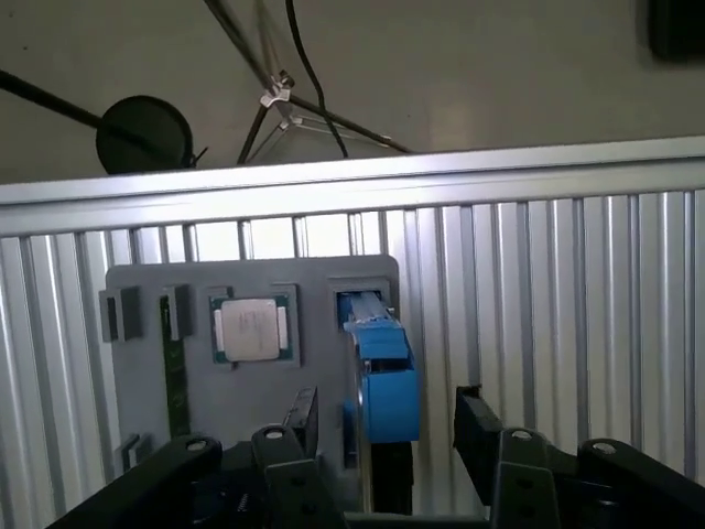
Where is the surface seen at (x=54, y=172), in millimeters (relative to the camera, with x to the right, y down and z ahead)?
(-801, -252, 1139)

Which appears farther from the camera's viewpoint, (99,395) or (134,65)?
(134,65)

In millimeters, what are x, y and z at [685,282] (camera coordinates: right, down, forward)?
(243, 12, 314)

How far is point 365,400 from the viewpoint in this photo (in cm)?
15.3

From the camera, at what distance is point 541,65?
1.09 m

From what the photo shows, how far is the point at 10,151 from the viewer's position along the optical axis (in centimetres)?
113.6

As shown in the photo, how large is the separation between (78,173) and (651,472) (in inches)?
53.20

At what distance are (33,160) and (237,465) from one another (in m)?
1.37

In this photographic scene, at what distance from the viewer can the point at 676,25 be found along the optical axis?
1.05m

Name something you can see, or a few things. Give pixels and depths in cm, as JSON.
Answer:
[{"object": "disk", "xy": [380, 353], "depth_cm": 15.8}]

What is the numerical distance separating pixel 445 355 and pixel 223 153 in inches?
38.25

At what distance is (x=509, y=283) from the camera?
312 millimetres

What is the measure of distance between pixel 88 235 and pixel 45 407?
134 millimetres

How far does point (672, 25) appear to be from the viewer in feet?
3.45

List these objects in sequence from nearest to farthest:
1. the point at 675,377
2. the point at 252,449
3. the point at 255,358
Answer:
the point at 252,449 < the point at 255,358 < the point at 675,377

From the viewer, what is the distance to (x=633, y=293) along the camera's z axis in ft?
1.03

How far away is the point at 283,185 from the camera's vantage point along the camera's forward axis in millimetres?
307

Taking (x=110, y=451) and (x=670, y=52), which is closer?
(x=110, y=451)
